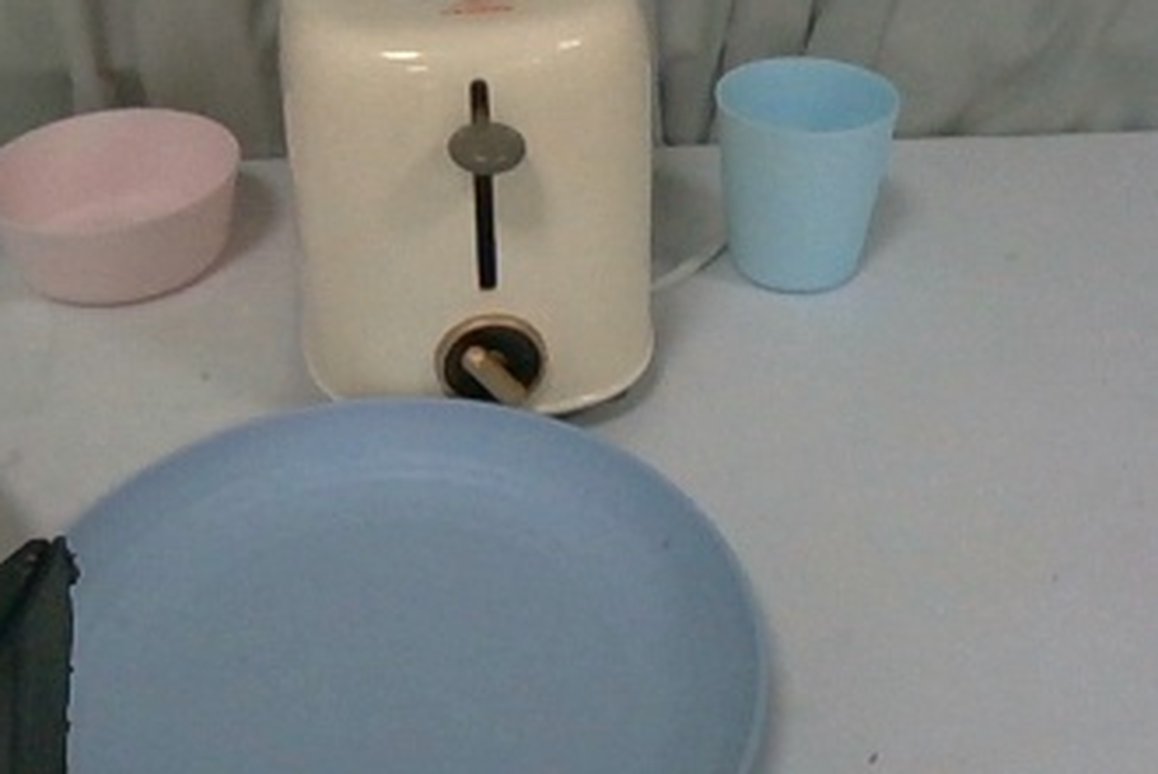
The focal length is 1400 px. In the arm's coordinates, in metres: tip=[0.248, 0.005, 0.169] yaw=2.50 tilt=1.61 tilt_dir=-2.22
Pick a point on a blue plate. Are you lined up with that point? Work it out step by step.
Blue plate: pixel (386, 691)
Spot straight below the gripper: below the image
Offset right in the image ≈ -0.042 m
Offset up in the image ≈ 0.230 m
Image right, in the arm's axes = (cos(yaw), sin(yaw)) = (cos(2.50), sin(2.50)) = (-0.801, 0.598)
Image up, in the arm's axes = (-sin(yaw), cos(yaw)) = (-0.598, -0.801)
Move = offset right × image right + offset up × image up = -0.042 × (-0.801, 0.598) + 0.230 × (-0.598, -0.801) = (-0.104, -0.209) m
New position = tip + move = (0.248, 0.005) + (-0.104, -0.209) = (0.144, -0.204) m
Distance to move = √((-0.104)² + (-0.209)²) = 0.233 m
Lined up (within 0.02 m)? 0.233 ≥ 0.02, so no
